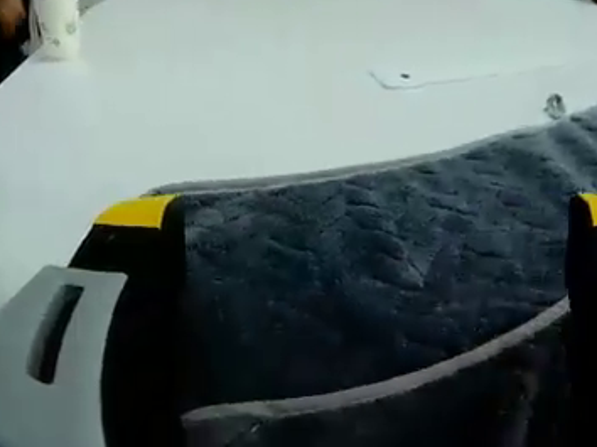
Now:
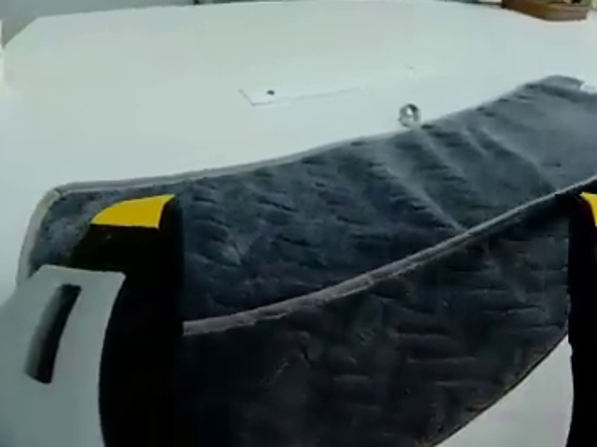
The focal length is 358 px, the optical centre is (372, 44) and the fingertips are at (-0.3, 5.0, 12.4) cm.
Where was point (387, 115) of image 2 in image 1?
[533, 105]
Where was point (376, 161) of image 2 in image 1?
[547, 155]
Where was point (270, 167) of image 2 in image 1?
[431, 163]
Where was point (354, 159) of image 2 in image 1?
[522, 153]
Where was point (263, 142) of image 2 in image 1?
[412, 132]
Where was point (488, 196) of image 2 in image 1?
out of view
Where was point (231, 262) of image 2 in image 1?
[413, 285]
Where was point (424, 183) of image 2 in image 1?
[592, 179]
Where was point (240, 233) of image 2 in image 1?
[415, 247]
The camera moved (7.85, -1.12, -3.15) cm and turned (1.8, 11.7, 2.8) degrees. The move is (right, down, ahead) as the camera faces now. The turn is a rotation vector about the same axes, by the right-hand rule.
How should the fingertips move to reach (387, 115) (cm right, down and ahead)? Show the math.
Same point in image 1: (533, 105)
Lens distortion: too large to triangulate
Estimated depth ≈ 39.0 cm
Right of the camera = (x − centre x) × depth / focal length = (387 − 372) × 39.0 / 358 = 1.6 cm
Down from the camera = (y − centre y) × depth / focal length = (115 − 44) × 39.0 / 358 = 7.7 cm
From the fingertips = (right, down, depth) − fingertips = (1.6, 7.7, 39.0) − (-0.3, 5.0, 12.4) = (1.9, 2.7, 26.6) cm
Is that point where the fingertips would close? no
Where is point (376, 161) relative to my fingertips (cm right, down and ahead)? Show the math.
Same point in image 1: (547, 155)
Lens distortion: too large to triangulate
Estimated depth ≈ 29.0 cm
Right of the camera ≈ 0.3 cm
Down from the camera ≈ 9.8 cm
From the fingertips = (right, down, depth) − fingertips = (0.3, 9.8, 29.0) − (-0.3, 5.0, 12.4) = (0.6, 4.8, 16.6) cm
Is that point where the fingertips would close? no
